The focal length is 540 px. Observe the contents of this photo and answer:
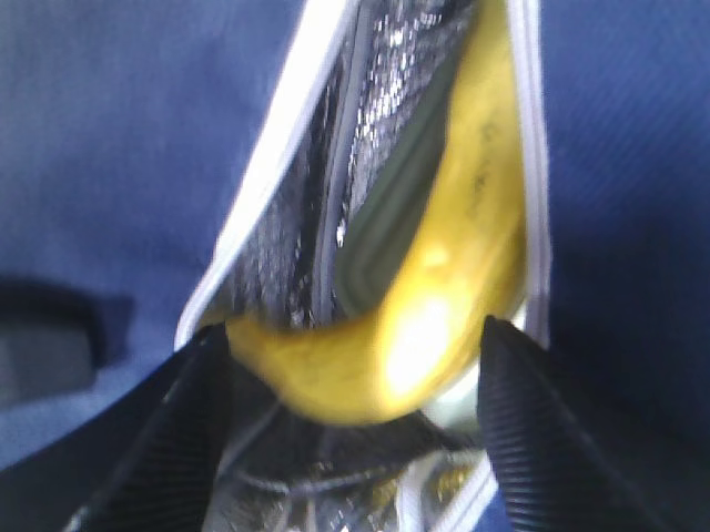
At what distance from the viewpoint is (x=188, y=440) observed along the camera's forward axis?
0.093 meters

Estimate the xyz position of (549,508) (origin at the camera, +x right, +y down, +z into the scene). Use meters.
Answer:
(0.029, 0.039, 0.082)

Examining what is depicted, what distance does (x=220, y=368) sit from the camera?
0.109 metres

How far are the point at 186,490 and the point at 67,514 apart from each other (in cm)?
3.7

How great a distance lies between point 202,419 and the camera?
99 mm

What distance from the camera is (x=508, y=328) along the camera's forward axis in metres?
0.110

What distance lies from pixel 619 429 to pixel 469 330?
2.06 inches

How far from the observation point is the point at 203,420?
100 millimetres

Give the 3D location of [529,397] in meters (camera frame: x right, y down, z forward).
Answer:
(0.028, 0.025, 0.090)

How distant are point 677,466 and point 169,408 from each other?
7.1cm

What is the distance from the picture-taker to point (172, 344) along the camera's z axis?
0.482 feet

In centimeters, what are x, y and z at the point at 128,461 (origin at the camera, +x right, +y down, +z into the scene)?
(-2.9, 2.8, 7.0)

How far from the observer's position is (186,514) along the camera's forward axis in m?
0.093

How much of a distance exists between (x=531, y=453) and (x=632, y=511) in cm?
3.2

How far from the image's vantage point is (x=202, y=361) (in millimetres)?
99

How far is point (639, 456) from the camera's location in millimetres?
70
